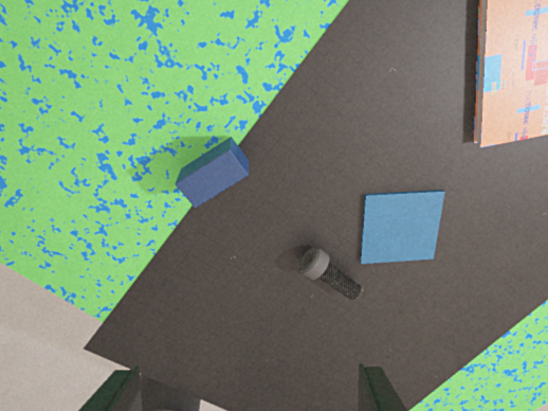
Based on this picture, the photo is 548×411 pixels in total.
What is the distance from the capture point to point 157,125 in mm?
366

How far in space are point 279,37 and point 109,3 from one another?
0.133m

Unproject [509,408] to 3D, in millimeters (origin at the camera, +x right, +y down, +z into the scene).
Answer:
(341, 294, 570)

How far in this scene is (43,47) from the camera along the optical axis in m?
0.334

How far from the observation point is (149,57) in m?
0.341

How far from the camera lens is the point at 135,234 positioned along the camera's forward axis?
412mm

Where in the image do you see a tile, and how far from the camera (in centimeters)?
(400,226), 41.8 centimeters

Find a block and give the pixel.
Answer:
[213,172]

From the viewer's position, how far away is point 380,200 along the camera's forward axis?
403 mm

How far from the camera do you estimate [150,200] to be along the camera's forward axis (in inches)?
15.62

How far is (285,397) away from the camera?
0.528m

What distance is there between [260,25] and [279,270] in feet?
0.791

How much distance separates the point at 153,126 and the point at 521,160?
1.166ft

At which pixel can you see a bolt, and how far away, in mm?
(328, 273), 417 mm

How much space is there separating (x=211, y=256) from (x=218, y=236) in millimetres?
26

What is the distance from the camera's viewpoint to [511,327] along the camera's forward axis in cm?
49.8

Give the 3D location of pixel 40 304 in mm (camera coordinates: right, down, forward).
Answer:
(-720, 307, 1286)
